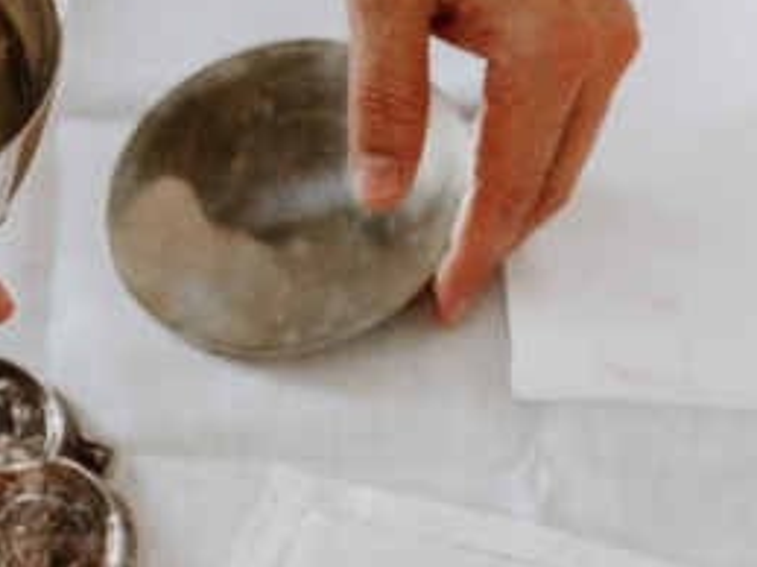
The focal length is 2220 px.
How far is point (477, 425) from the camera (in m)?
0.757
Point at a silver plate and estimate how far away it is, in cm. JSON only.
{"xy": [273, 208], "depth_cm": 78.9}
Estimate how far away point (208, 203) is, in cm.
78.8
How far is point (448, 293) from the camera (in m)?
0.764
